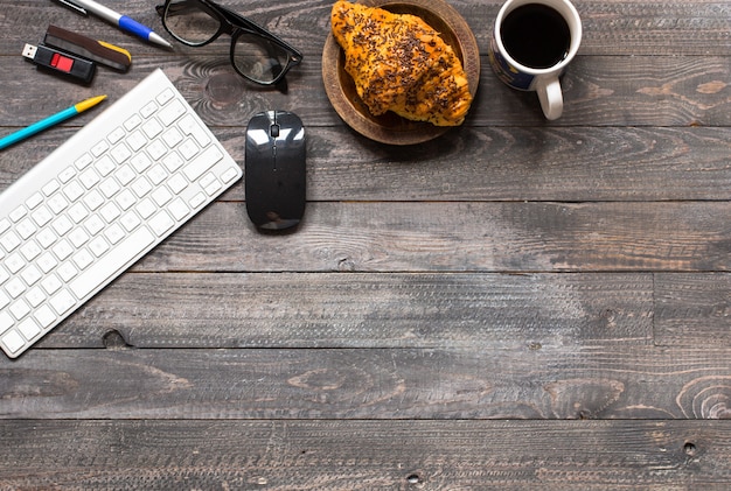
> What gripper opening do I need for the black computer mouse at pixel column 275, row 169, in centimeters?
5.5 centimeters
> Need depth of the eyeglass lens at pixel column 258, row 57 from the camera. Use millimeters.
990 millimeters
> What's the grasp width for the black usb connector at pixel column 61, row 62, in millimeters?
19 millimeters
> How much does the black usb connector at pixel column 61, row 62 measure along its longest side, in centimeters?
6.8 centimeters
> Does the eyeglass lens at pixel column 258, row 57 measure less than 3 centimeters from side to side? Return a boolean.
false
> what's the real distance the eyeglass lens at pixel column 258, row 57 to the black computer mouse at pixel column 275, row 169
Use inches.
4.3 inches
